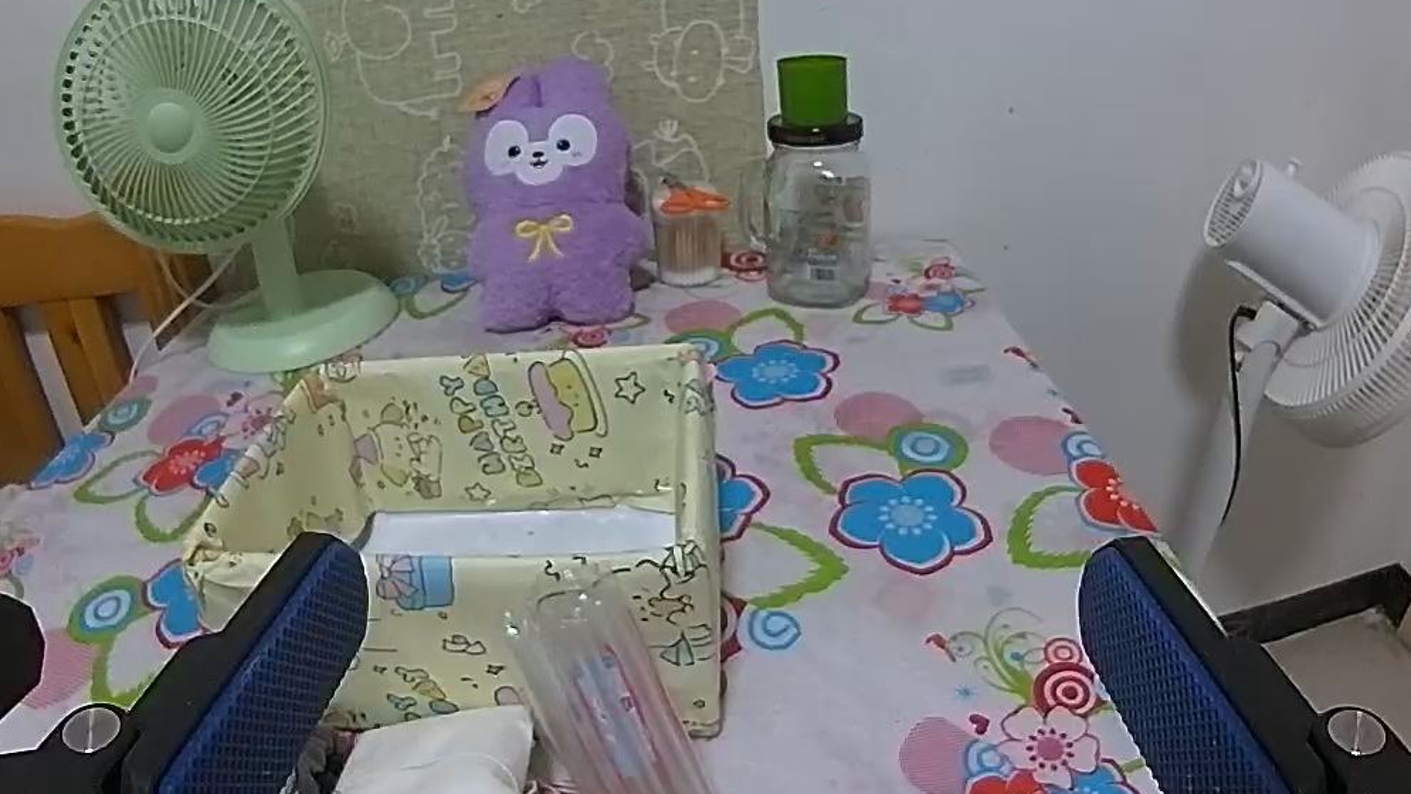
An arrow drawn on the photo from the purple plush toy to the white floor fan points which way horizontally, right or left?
right

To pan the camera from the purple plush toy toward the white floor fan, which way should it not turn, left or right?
left

